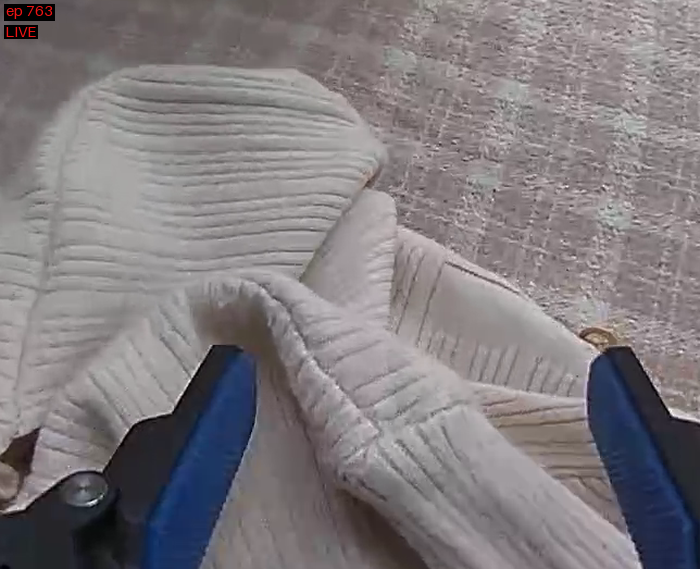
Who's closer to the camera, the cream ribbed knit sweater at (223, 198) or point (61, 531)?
The nearer one is point (61, 531).

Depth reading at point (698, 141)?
I'd estimate 0.226 m.

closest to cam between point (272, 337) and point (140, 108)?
It's point (272, 337).

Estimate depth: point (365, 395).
It's roughly 0.140 m from the lens.

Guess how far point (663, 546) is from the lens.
Somewhere near 0.076 m.

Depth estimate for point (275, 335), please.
Approximately 0.148 m.

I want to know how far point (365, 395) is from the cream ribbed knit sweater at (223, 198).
approx 0.068 m

